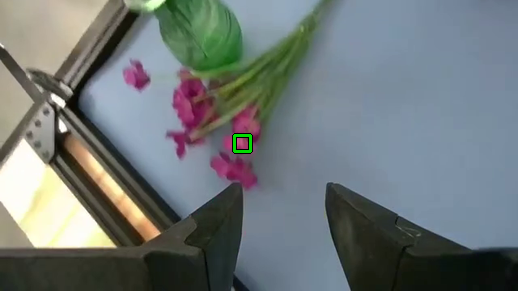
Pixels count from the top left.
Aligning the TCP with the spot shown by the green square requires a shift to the left.
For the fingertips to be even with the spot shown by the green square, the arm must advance 15.2 centimetres.
